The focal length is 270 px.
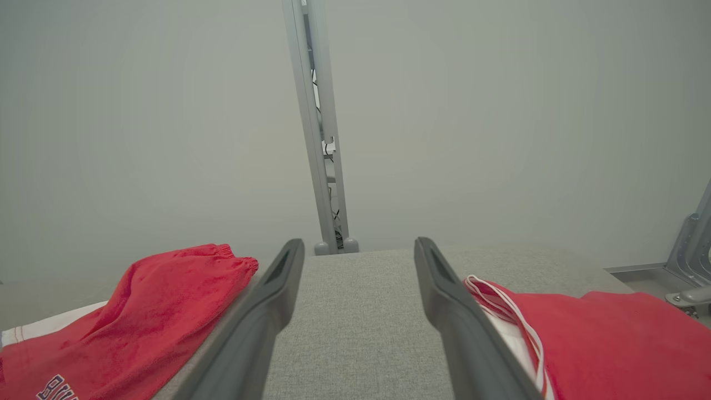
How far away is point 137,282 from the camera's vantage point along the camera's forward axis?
272 millimetres

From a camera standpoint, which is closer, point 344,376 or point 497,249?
point 344,376

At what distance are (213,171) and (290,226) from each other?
213mm

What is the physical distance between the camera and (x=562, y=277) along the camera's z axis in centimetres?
32.0

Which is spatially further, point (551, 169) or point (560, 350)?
point (551, 169)

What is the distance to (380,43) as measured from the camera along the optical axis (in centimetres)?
53.7

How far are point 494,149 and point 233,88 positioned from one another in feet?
1.90

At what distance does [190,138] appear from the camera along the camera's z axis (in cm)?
59.1

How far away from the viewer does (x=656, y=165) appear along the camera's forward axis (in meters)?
0.64

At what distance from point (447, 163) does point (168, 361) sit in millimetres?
609

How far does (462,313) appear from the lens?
0.07 m

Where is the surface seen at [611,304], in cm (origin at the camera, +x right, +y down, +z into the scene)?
(22.8, 7.3, 23.5)

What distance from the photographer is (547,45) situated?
53.5cm

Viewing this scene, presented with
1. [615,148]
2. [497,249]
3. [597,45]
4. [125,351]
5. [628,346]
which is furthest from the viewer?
[615,148]

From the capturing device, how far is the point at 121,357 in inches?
8.43

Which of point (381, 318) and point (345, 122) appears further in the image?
point (345, 122)

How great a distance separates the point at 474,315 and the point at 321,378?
18.5cm

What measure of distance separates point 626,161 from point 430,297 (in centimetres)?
84.8

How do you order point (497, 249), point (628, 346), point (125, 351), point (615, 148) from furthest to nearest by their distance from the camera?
1. point (615, 148)
2. point (497, 249)
3. point (125, 351)
4. point (628, 346)

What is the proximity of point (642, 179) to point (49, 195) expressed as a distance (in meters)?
1.44

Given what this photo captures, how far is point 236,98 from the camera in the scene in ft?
1.85

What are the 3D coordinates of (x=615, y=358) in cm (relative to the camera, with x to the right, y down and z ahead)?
(18.2, 9.5, 18.3)

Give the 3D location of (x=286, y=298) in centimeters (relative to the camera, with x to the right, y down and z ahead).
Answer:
(-2.0, 2.3, 8.2)
